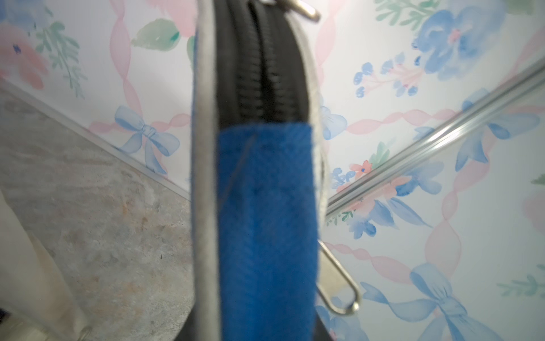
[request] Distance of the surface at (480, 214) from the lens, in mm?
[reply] 379 mm
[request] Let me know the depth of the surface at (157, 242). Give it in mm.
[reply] 400 mm
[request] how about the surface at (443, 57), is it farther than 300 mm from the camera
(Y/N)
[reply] Y
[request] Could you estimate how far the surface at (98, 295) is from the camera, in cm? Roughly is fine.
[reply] 29 cm
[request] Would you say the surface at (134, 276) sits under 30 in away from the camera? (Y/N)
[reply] Y
